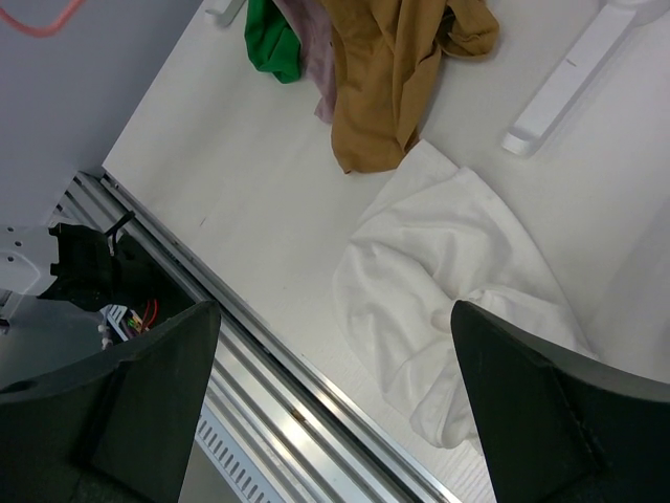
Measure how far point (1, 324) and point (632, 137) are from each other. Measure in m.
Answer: 0.958m
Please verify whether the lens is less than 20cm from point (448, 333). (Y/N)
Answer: N
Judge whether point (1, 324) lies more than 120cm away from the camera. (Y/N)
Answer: N
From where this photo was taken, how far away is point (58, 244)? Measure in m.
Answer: 0.445m
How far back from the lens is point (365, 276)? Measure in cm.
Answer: 43.7cm
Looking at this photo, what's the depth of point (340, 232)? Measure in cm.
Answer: 46.7cm
